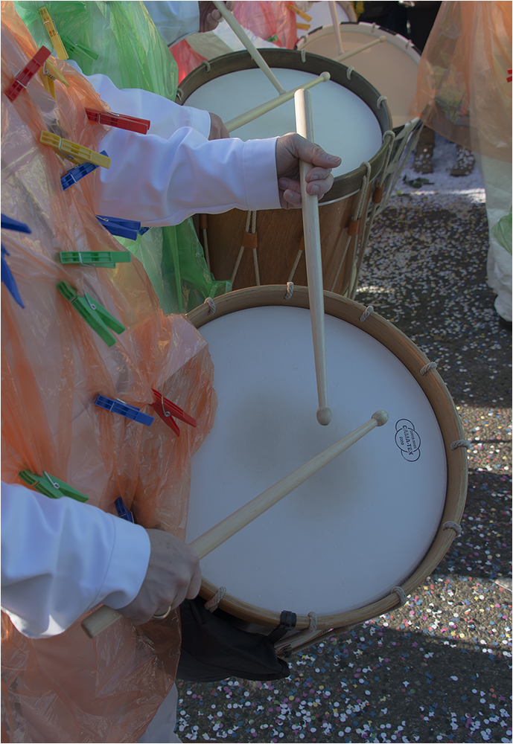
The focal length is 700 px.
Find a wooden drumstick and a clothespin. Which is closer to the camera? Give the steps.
Wooden drumstick: at (312, 260), depth ≈ 79.2 cm
Clothespin: at (96, 258), depth ≈ 65.7 cm
Depths: 65.7 < 79.2
Answer: clothespin
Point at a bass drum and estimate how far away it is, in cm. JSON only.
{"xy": [350, 495], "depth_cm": 81.6}
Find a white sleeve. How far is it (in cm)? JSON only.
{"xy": [184, 175], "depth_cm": 83.3}
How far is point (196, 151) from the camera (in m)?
0.826
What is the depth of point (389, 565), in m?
0.785
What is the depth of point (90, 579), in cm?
59.0
